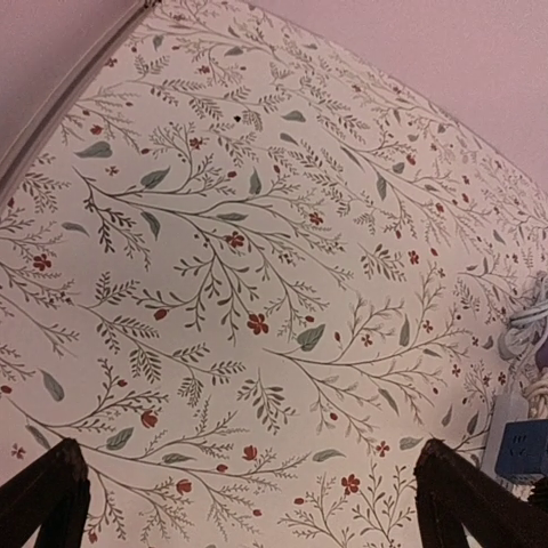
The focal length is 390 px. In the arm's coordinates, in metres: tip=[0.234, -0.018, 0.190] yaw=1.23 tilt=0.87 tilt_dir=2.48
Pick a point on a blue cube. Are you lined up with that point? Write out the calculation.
Blue cube: pixel (533, 450)
Going straight down, the gripper lands at: (160, 432)
Offset right in the picture ~ 0.342 m
Offset up in the picture ~ -0.048 m
Picture right, in the arm's axes = (cos(yaw), sin(yaw)) = (cos(1.23), sin(1.23)) = (0.334, 0.942)
Picture up, in the arm's axes = (-sin(yaw), cos(yaw)) = (-0.942, 0.334)
Move = offset right * picture right + offset up * picture up = 0.342 * (0.334, 0.942) + (-0.048) * (-0.942, 0.334) = (0.159, 0.306) m
New position = tip + move = (0.234, -0.018) + (0.159, 0.306) = (0.393, 0.288) m
Length of the move = sqrt(0.159**2 + 0.306**2) = 0.345 m
Lined up (within 0.02 m)? 0.345 >= 0.02, so no
